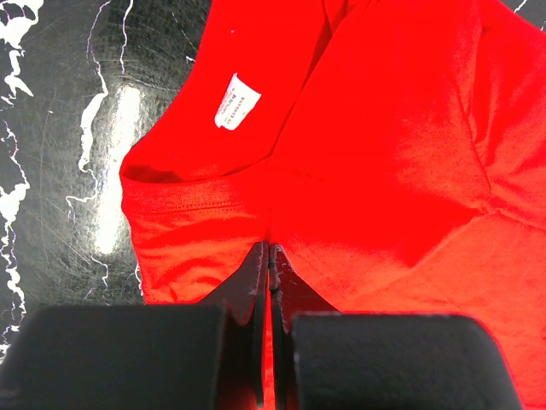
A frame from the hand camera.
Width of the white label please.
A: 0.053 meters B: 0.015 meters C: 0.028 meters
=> B
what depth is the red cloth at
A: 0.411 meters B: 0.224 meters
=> B
